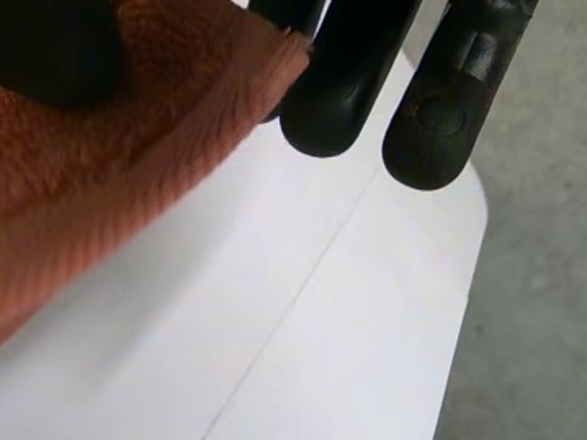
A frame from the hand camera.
- Which is closer to where the photo was taken from, the spot at <349, 166> or the spot at <555, 25>?
= spot at <349, 166>
- Camera distance of the spot at <304, 367> in metres? No need to be exact. Leave out the unit.
= 0.32
- Determine the distance from the spot at <349, 166> to the spot at <563, 116>. Report lengths in metres. No need to be exact. Leave out the unit.
= 0.27
- Work out how far the spot at <44, 334> is from the camera's viewpoint. Report lengths in metres. No need to be exact. Leave out the unit.
= 0.21
- In this picture, how far from the camera is the spot at <345, 360> in metres? No need to be exact. Leave out the unit.
= 0.35
- checking depth order, the spot at <563, 116> or the spot at <97, 277> nearer the camera?
= spot at <97, 277>
- need distance the spot at <304, 367> to the spot at <555, 25>
Report lengths in metres. No need to be exact. Leave out the unit.
= 0.40
